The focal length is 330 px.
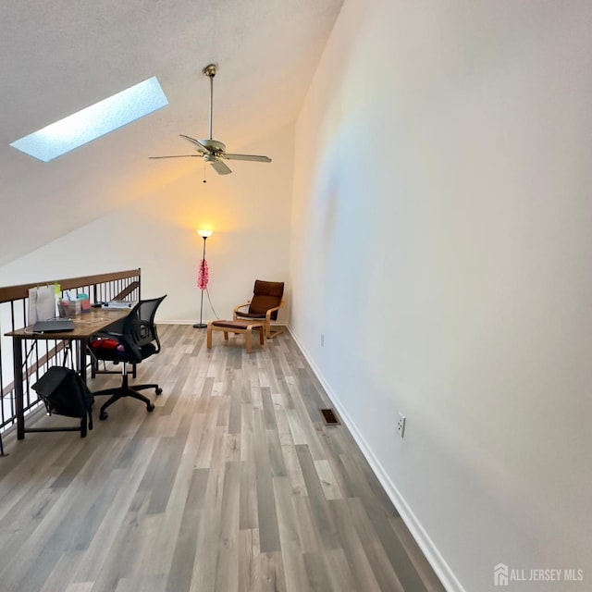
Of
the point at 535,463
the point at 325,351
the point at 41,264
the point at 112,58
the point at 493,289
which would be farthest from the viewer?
the point at 41,264

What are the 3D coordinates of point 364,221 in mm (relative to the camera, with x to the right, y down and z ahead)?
(510, -551, 2432)

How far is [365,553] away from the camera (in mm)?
1509

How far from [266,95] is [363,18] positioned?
1982 mm

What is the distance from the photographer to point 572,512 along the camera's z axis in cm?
88

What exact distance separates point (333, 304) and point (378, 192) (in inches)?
49.5

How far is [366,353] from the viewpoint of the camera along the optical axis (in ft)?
7.58

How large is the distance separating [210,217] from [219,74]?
3.02 meters

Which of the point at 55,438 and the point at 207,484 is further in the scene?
the point at 55,438

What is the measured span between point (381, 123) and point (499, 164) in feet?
4.11

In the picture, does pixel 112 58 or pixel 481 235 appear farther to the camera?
pixel 112 58

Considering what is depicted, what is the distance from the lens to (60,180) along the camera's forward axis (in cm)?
364

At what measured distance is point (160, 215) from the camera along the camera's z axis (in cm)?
589

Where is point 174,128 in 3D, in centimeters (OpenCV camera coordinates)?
(-141, -195, 381)

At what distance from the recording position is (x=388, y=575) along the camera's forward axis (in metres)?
1.41

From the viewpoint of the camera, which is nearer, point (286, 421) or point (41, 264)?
point (286, 421)

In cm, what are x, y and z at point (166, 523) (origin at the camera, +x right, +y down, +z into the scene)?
(-64, 112, 163)

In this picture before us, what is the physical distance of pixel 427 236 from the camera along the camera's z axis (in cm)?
160

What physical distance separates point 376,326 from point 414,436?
0.72 metres

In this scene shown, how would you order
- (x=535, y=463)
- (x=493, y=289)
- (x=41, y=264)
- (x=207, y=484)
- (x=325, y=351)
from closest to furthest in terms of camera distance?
1. (x=535, y=463)
2. (x=493, y=289)
3. (x=207, y=484)
4. (x=325, y=351)
5. (x=41, y=264)

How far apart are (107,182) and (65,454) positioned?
3591 millimetres

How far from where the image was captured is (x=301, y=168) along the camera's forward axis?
524 cm

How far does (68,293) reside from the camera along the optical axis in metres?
3.03
